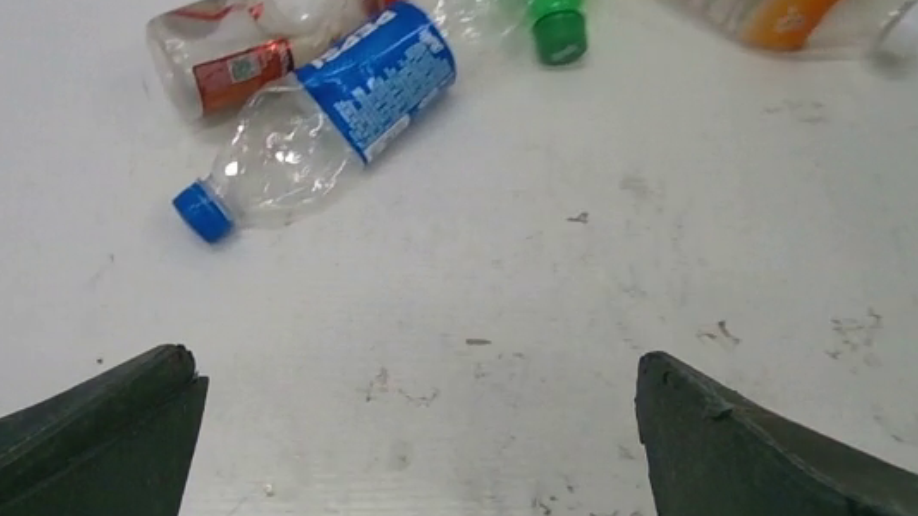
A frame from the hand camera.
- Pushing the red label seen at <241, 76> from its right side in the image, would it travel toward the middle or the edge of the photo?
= the edge
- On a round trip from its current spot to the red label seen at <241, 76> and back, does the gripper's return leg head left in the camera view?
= no
